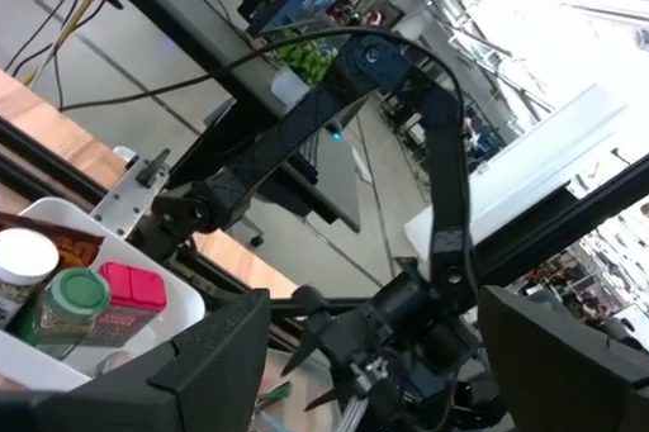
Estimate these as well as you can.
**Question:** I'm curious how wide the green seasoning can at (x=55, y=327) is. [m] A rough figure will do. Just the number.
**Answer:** 0.05

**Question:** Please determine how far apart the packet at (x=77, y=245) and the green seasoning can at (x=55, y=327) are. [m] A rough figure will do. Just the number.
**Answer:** 0.07

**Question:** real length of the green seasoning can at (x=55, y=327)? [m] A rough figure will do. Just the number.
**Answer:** 0.08

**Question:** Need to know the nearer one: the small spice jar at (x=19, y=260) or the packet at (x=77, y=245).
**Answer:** small spice jar

